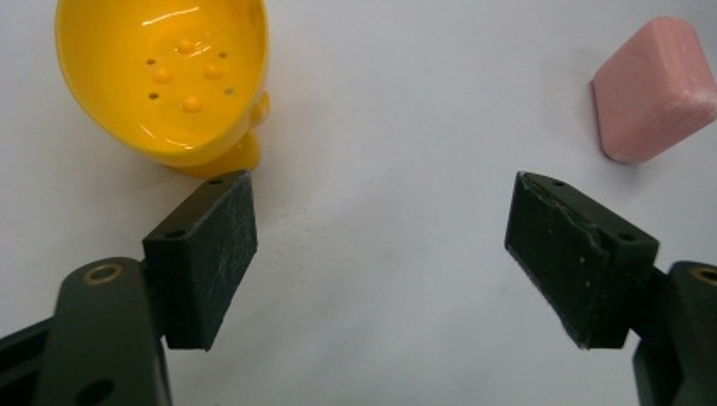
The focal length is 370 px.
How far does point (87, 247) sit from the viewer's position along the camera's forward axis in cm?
14.3

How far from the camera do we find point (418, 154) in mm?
201

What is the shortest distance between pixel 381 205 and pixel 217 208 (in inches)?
4.16

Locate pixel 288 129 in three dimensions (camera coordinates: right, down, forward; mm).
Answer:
(-37, -38, 191)

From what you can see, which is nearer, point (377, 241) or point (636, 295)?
point (636, 295)

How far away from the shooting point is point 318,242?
0.17 metres

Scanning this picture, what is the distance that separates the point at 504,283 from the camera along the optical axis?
175 mm

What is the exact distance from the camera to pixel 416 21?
0.26m

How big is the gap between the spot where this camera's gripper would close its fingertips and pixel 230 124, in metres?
0.05

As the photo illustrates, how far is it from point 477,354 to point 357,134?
0.12m

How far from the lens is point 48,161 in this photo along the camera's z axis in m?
0.16

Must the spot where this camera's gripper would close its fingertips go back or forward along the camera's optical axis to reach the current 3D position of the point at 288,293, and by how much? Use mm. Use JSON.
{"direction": "forward", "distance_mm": 44}

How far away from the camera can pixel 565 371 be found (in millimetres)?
161

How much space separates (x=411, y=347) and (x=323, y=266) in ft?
0.16

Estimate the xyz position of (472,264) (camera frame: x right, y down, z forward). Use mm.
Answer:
(55, 29, 176)

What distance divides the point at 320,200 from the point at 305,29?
0.12 m

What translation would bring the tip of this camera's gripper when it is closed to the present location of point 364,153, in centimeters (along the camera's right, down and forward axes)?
(-0.2, -2.2, 8.6)

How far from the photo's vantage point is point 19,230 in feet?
0.46

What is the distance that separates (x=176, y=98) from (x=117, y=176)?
0.04m

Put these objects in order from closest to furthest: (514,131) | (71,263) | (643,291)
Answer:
(643,291)
(71,263)
(514,131)

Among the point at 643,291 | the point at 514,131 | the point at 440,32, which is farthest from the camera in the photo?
the point at 440,32

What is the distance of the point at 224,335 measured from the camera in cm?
13.9

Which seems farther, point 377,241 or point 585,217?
point 377,241

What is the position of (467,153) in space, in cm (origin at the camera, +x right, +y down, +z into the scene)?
(6.2, -2.9, 21.0)

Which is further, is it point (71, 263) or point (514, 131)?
point (514, 131)

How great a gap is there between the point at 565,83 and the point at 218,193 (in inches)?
10.33

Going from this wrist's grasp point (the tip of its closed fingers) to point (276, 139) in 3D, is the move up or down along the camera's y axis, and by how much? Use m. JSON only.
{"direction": "up", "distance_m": 0.028}
